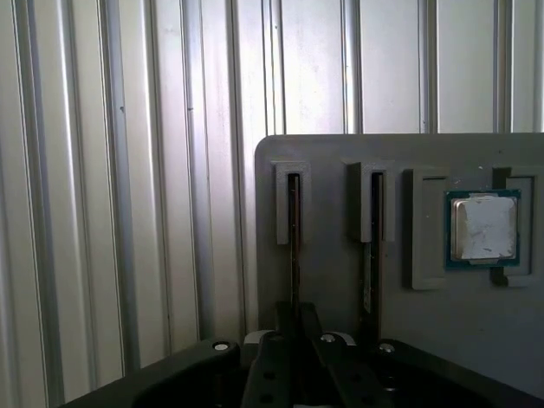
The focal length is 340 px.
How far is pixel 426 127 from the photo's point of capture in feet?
0.568

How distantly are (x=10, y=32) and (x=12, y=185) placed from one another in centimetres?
7.4

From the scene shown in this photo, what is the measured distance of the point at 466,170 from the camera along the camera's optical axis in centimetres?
16.4

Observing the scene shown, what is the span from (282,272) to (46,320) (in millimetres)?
124

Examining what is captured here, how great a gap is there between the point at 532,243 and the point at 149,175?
18.8 centimetres

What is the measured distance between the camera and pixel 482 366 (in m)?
0.173

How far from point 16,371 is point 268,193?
0.158m

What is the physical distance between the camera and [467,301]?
0.170 meters

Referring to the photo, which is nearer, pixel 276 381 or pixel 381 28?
pixel 276 381

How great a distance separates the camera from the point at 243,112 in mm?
170

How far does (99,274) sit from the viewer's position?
0.563 ft

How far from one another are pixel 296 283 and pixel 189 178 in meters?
0.073

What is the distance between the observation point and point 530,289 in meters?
0.171

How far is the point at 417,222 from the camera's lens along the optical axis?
0.159 m

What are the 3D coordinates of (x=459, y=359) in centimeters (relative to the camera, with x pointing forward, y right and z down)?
(17.2, 9.6, 8.0)

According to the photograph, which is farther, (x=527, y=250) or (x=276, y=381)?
(x=527, y=250)

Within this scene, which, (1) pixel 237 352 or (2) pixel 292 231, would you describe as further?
(2) pixel 292 231

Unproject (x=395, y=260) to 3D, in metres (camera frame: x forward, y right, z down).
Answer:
(0.166, 0.060, 0.027)

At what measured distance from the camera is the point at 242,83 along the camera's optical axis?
0.169 metres

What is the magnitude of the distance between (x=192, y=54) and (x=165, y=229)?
8.8cm

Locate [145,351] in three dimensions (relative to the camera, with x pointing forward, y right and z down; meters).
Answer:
(0.175, -0.065, 0.076)
